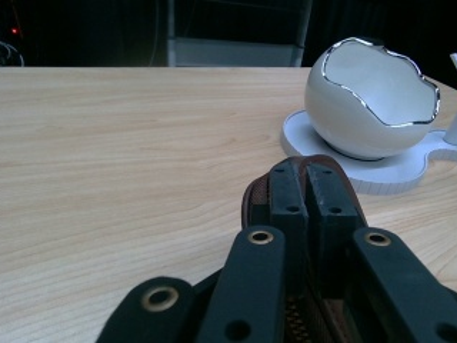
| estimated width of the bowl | 122mm. |
